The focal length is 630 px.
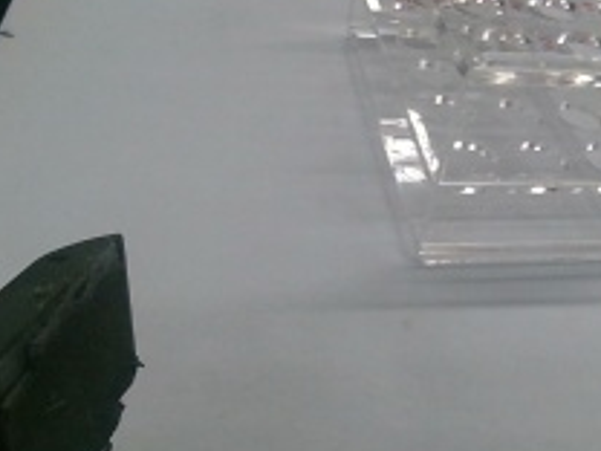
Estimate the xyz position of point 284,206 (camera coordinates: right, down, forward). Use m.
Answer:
(-0.005, -0.006, 0.223)

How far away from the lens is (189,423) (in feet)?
0.53

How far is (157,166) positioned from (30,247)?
0.180 feet

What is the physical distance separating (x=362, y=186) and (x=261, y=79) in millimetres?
80

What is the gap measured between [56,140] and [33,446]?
194mm

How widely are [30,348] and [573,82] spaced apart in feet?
0.49

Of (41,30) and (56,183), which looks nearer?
(56,183)

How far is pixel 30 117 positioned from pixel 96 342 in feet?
0.64

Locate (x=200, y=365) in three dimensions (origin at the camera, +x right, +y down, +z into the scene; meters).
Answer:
(-0.027, 0.039, 0.173)

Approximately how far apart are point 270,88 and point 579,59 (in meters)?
0.14

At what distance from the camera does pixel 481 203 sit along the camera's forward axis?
0.708 feet

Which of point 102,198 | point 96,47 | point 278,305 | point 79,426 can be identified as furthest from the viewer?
point 96,47

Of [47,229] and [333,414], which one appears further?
[47,229]

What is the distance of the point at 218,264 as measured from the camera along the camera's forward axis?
20.1 cm

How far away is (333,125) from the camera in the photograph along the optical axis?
0.26 m

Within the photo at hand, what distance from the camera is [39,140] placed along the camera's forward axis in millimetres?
242

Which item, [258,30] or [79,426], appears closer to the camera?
[79,426]

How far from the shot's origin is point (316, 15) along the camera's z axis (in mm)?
331

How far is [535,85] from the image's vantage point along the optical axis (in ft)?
0.54

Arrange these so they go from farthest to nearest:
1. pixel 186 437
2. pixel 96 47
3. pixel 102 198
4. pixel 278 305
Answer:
pixel 96 47, pixel 102 198, pixel 278 305, pixel 186 437

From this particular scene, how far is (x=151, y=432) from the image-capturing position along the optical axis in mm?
158

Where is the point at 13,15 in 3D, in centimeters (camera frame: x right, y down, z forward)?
(-13.7, -10.0, 30.9)

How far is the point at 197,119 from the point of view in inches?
10.13
